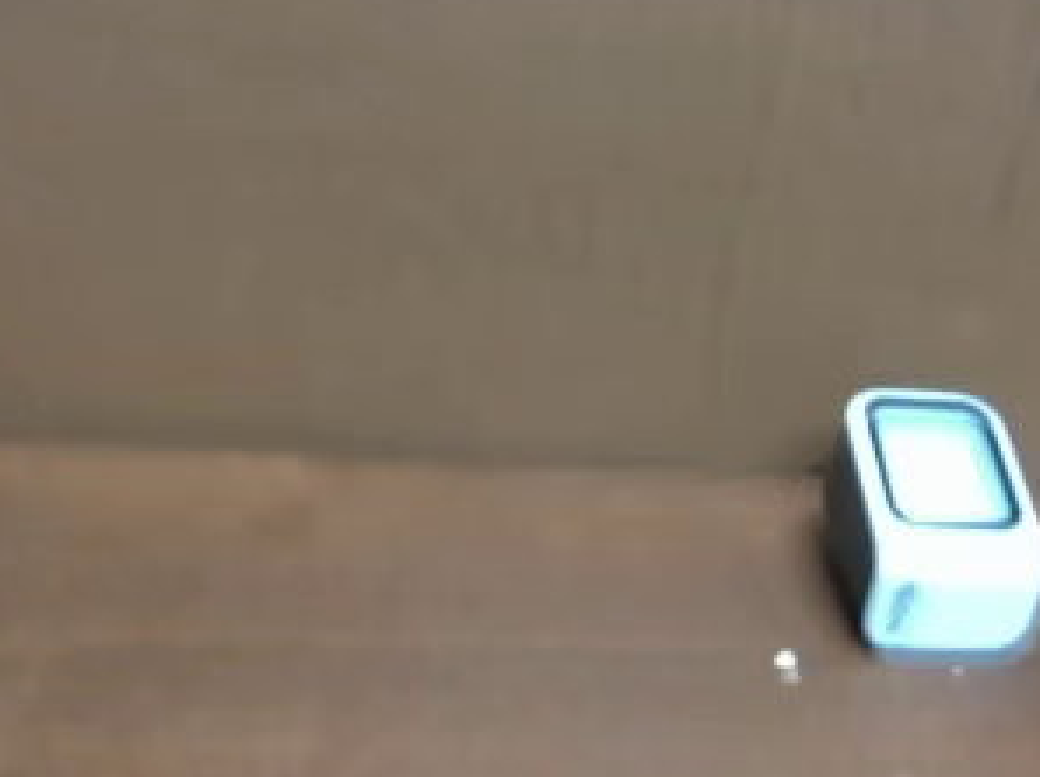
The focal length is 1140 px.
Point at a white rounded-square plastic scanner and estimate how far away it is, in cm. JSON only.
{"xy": [936, 551], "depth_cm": 56.3}
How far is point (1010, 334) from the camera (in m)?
0.676
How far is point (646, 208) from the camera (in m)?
0.622
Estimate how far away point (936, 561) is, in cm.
56.2
